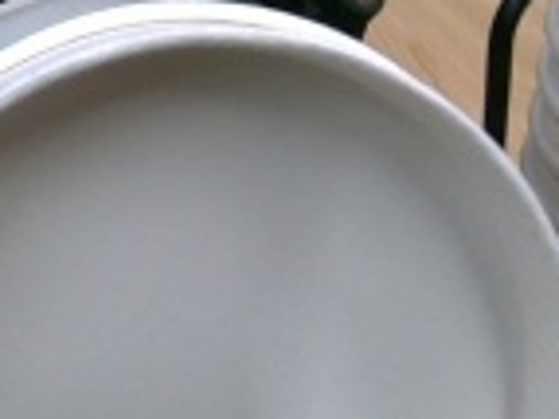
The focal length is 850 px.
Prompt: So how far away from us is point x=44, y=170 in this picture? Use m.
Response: It's 0.068 m away.

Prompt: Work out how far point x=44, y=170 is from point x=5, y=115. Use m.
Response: Straight line: 0.006 m.

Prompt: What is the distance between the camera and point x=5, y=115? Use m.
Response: 0.064 m.

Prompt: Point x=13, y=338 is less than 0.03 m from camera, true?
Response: No.

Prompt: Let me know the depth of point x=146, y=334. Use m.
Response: That's 0.073 m.

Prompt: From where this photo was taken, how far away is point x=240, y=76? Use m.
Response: Depth: 0.070 m.

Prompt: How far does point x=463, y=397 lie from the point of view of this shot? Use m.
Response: About 0.081 m.

